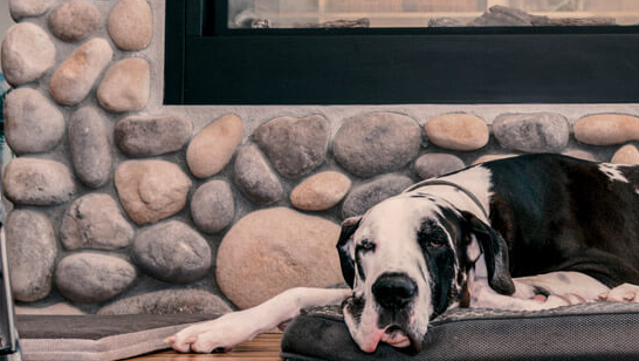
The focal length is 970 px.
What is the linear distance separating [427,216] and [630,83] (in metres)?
1.26

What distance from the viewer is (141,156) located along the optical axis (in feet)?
9.25

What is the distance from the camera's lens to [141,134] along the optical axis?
2792 millimetres

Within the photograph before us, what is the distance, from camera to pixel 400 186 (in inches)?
107

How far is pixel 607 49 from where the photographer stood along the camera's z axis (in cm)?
277

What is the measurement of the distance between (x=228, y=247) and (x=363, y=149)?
0.47 m

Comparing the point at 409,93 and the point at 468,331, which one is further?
the point at 409,93

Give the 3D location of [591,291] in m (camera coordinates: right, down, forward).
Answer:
(0.55, 0.23, 2.02)

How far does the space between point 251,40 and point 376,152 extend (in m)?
0.49

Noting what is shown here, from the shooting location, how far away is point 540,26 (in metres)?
2.85

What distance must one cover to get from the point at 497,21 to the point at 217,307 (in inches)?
46.1

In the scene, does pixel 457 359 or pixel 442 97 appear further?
pixel 442 97

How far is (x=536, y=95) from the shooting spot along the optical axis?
109 inches

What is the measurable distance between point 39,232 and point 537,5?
1623mm

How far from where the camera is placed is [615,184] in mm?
2284

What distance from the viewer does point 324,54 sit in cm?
281

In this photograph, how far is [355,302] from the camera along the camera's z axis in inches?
65.1

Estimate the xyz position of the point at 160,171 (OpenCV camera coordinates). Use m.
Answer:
(-0.46, -0.03, 2.78)

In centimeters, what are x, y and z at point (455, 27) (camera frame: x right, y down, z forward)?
(39, -44, 287)

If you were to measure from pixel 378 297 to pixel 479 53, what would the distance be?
1.34m

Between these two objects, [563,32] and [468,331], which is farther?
[563,32]
